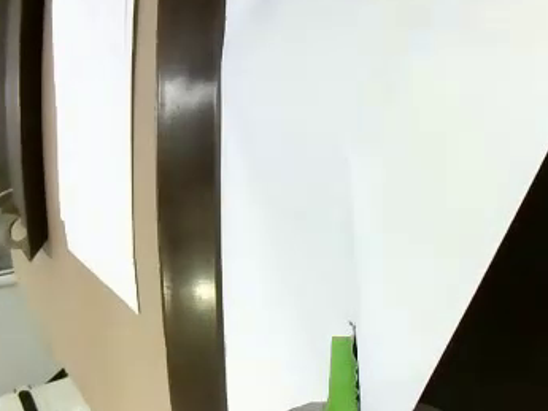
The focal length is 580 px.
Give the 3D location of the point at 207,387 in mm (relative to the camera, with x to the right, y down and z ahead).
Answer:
(-41, 107, 326)

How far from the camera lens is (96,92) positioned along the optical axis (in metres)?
0.459

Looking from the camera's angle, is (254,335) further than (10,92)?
No

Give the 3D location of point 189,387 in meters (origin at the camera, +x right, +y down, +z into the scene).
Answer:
(-0.052, 0.107, 0.325)

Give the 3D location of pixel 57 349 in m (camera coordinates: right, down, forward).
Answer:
(-0.314, 0.204, 0.770)

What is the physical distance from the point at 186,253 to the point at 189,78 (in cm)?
9.1

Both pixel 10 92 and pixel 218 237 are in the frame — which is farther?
pixel 10 92

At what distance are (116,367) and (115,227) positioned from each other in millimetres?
151

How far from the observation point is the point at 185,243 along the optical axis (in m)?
0.303

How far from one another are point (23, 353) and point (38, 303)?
4.609m

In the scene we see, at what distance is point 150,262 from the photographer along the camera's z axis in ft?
1.305

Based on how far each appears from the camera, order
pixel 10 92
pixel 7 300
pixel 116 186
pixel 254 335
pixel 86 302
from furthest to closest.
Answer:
pixel 7 300 > pixel 10 92 > pixel 86 302 > pixel 116 186 > pixel 254 335

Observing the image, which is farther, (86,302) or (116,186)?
(86,302)

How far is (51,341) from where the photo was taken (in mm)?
798

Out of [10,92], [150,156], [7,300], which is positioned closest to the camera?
[150,156]

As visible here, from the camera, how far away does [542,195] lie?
138mm

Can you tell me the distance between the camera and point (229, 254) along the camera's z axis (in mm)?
292

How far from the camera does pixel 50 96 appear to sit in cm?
59.6

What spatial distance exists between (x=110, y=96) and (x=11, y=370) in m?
5.202

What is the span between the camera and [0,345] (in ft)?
15.451

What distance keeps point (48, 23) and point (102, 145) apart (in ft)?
0.773

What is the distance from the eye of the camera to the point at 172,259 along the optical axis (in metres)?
0.304

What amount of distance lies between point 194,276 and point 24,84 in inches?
17.22
